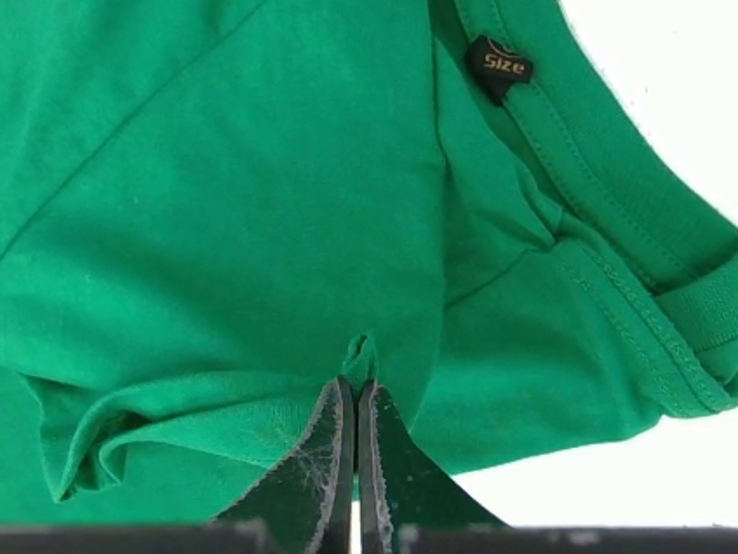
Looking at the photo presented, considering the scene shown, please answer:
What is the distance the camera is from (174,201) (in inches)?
8.50

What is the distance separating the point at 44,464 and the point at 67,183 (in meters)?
0.108

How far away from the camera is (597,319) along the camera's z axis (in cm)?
18.0

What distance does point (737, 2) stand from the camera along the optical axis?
6.85 inches

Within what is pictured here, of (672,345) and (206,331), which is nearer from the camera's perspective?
(672,345)

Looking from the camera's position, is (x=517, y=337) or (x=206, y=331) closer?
(x=517, y=337)

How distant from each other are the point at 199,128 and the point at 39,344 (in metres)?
0.095

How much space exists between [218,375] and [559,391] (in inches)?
4.04

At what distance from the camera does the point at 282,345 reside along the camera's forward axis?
0.210 m

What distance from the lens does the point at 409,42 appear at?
187 millimetres

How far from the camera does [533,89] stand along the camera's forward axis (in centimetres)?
18.4

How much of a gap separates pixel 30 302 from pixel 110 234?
0.041m

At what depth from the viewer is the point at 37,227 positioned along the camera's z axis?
230 millimetres

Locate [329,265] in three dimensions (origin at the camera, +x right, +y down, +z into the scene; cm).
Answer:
(-1.2, -0.3, 20.3)

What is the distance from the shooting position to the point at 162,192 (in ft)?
0.710

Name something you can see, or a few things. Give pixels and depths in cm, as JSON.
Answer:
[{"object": "size label", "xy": [500, 63], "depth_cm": 18.4}, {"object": "collar", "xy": [606, 175], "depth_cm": 18.4}]

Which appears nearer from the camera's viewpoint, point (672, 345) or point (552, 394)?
point (672, 345)

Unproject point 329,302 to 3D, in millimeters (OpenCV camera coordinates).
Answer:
(-12, 8, 204)
